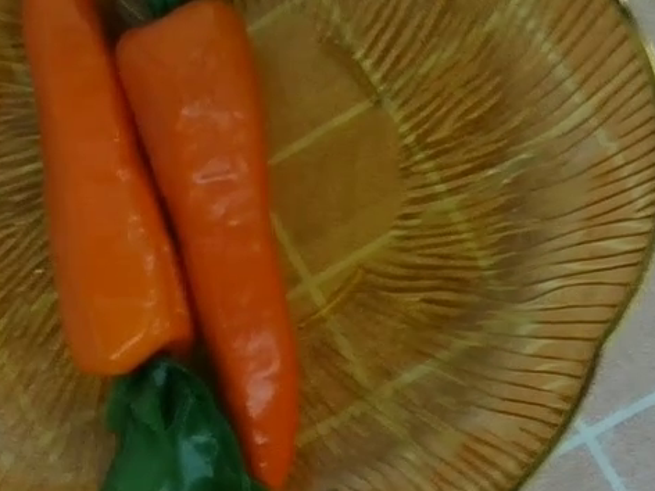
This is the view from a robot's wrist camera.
If I'm looking through this camera, how far away is point (3, 14)? -> It's about 38.1cm away.
How far is point (403, 389) from where the picture was taken? -> That's 36.8cm.
What's the camera depth reading for the amber plate @ (522, 176)? -> Estimated at 36.6cm.
What's the distance to the carrots @ (203, 176) from the camera position? -> Looks like 35.3cm.
Tell me the distance from the viewpoint to point (443, 70). -> Close to 37.7cm.
How far away from the viewer does point (447, 197) sit? -> I'd say 37.3cm.
